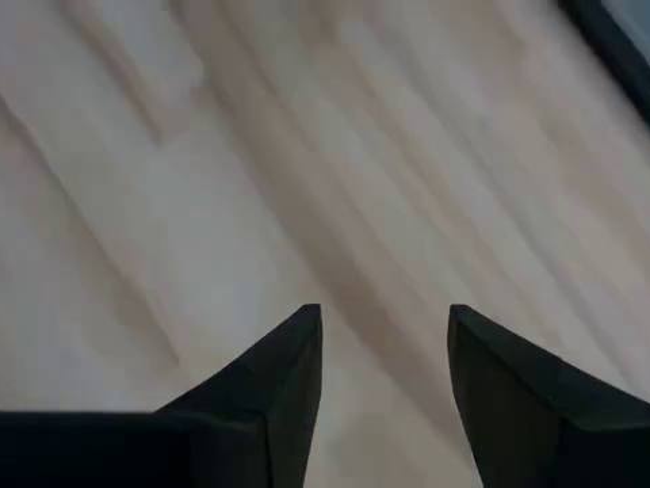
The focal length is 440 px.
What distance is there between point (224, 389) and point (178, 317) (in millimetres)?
266

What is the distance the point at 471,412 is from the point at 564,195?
0.287 metres

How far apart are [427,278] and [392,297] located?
0.096 feet

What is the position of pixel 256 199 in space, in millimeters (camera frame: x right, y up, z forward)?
(-49, 32, 321)

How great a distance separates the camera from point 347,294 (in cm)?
31.6

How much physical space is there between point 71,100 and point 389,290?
0.269 metres

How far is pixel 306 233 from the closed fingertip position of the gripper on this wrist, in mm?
214

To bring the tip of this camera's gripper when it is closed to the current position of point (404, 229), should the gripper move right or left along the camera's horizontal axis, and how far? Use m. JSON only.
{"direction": "right", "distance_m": 0.043}

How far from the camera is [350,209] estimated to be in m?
0.321

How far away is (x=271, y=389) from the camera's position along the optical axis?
0.064 metres

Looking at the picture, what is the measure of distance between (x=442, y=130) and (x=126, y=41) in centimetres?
24.3

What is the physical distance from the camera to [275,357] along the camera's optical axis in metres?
0.075

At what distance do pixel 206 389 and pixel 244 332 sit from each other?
0.836 ft

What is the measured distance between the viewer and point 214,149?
0.324 m

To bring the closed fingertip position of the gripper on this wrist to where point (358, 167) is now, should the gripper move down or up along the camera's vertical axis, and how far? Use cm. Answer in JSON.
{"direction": "up", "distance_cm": 7.5}

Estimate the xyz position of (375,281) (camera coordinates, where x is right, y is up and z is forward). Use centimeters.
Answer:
(3.7, -2.7, 31.7)

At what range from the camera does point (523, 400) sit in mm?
66

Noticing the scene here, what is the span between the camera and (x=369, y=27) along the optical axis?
13.09 inches

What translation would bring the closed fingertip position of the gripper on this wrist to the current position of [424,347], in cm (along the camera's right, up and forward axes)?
(5.7, -5.5, 20.5)

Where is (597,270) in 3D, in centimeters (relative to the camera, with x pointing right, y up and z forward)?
(20.4, -2.0, 31.9)

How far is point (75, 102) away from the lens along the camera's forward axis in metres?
0.326

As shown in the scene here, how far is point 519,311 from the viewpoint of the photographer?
316 mm
